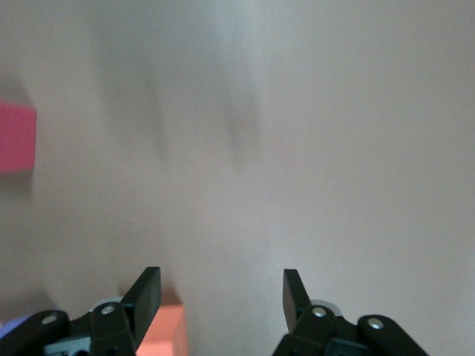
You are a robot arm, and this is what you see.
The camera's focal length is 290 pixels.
<question>left or right to line up w/ the orange block at pixel <165, 339>? Format: JSON</question>
<answer>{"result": "left"}</answer>
<question>Is the red-pink cube at pixel <17, 118> on the left or right of the gripper as seen in the photo? Format: JSON</question>
<answer>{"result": "left"}</answer>
<question>Would moving the gripper 200mm in its pointing direction leave it still before the red-pink cube at pixel <17, 118>? Format: JSON</question>
<answer>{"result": false}</answer>
